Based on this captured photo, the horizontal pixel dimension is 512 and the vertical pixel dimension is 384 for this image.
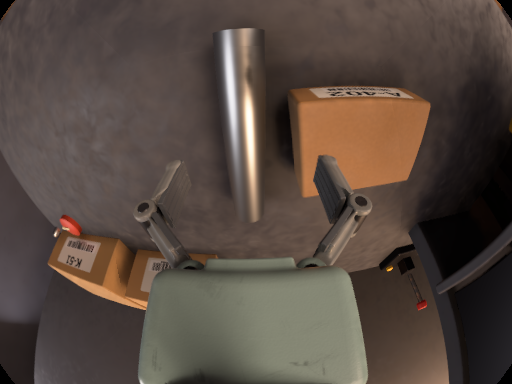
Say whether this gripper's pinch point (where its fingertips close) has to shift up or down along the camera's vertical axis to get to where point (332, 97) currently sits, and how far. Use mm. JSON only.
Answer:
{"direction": "up", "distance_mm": 76}

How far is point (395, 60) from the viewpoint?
151 millimetres

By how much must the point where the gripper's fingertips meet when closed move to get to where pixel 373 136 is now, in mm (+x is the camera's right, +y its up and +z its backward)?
(136, 46, -39)

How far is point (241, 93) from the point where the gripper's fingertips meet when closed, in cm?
7.8

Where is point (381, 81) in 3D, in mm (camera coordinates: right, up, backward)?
(167, 147, -177)

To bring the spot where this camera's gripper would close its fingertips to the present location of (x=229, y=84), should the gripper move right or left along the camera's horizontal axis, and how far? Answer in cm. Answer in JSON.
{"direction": "left", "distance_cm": 2.1}

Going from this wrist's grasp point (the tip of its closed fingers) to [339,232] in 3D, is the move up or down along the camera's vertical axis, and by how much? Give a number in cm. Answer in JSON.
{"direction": "down", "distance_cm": 3.6}

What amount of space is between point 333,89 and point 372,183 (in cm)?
13.8

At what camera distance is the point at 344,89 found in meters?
0.173

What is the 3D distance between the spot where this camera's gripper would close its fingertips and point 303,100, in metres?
0.088

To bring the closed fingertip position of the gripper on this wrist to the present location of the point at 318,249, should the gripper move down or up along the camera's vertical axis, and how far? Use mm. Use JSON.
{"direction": "down", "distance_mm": 44}

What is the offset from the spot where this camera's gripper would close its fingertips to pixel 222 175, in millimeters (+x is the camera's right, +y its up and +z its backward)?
(-49, 9, -154)

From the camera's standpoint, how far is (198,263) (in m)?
0.070

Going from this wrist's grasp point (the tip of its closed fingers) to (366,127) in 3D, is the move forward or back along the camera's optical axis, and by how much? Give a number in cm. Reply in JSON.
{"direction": "forward", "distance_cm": 3.2}

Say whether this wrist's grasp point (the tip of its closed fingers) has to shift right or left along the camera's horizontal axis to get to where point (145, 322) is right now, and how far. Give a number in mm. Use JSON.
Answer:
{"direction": "left", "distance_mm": 31}

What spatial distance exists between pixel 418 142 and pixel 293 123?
176mm

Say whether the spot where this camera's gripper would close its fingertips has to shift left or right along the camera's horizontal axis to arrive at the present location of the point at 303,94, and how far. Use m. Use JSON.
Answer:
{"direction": "right", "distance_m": 0.053}

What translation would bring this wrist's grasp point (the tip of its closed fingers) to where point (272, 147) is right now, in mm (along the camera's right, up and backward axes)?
(27, 46, -120)

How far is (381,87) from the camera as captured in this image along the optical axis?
0.175 meters

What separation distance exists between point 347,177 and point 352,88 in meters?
0.112
